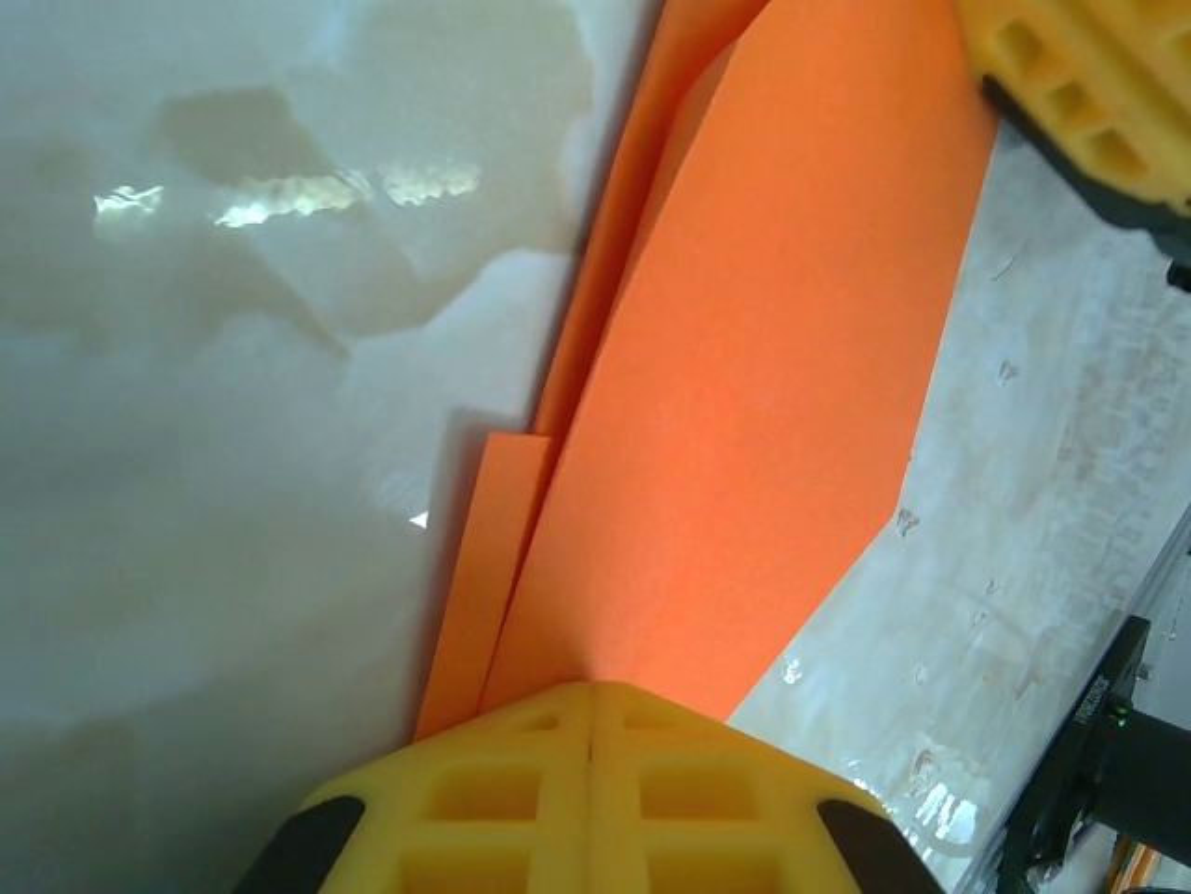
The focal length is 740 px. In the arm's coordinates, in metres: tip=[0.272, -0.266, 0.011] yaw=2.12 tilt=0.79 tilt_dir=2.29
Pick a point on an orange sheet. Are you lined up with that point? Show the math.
Orange sheet: pixel (737, 447)
Spot straight below the gripper: (582, 716)
Error right in the image ≈ 0.028 m
Error up in the image ≈ 0.031 m
Image right, in the arm's axes = (cos(yaw), sin(yaw)) = (cos(2.12), sin(2.12)) = (-0.522, 0.853)
Image up, in the arm's axes = (-sin(yaw), cos(yaw)) = (-0.853, -0.522)
Move = error right · image right + error up · image up = 0.028 · (-0.522, 0.853) + 0.031 · (-0.853, -0.522) = (-0.041, 0.008) m
New position = tip + move = (0.272, -0.266) + (-0.041, 0.008) = (0.231, -0.258) m
Length of the move = √((-0.041)² + 0.008²) = 0.042 m
Lined up (within 0.02 m)? 0.042 ≥ 0.02, so no
